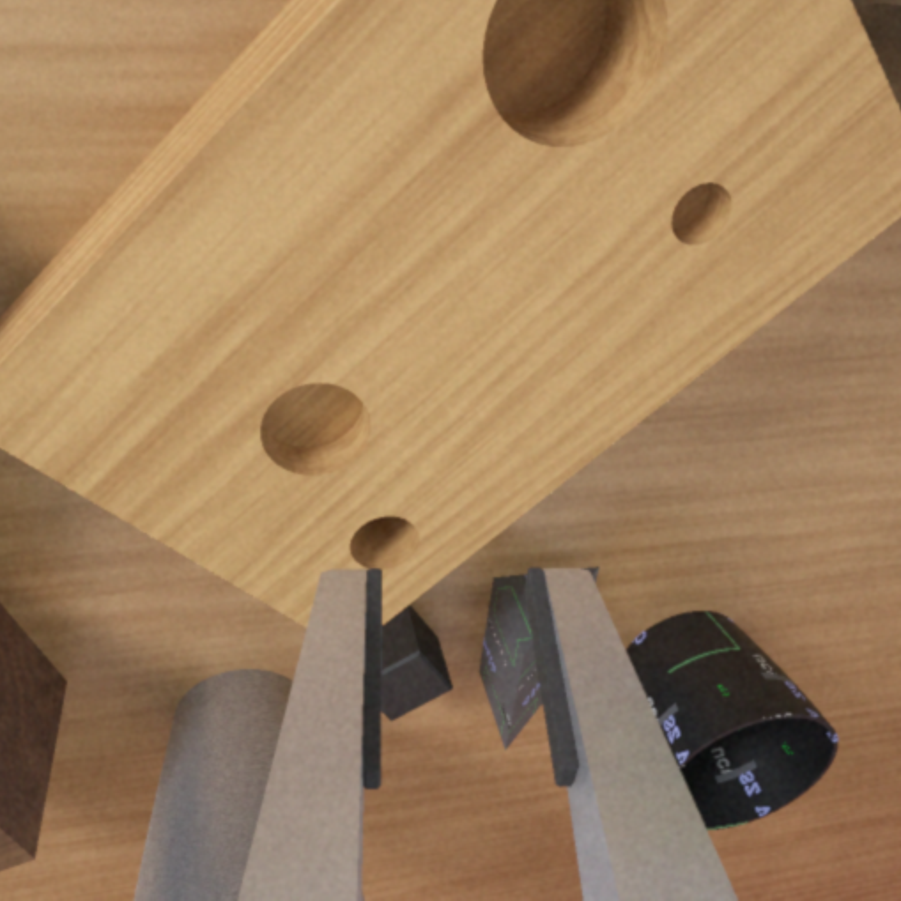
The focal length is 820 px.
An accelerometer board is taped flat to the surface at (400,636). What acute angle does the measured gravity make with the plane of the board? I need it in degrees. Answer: 0°
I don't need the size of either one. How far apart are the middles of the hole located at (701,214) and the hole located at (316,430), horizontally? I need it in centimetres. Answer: 9.9 centimeters
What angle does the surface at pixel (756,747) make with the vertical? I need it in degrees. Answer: 7°
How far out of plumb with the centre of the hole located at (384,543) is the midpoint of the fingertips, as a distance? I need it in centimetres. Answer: 5.7 centimeters
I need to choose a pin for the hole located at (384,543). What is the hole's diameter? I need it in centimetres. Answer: 1.9 centimeters
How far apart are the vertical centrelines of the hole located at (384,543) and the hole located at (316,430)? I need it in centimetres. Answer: 4.1 centimeters
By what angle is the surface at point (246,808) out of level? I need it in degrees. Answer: 83°
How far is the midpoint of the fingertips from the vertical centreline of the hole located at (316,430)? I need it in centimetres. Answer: 2.4 centimeters
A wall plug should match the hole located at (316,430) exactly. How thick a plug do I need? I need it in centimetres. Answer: 2.6 centimeters
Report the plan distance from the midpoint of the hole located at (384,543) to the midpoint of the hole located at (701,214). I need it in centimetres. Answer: 11.0 centimeters
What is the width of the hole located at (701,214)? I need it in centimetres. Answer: 1.4 centimeters
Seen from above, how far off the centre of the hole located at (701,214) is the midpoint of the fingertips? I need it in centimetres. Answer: 7.8 centimeters
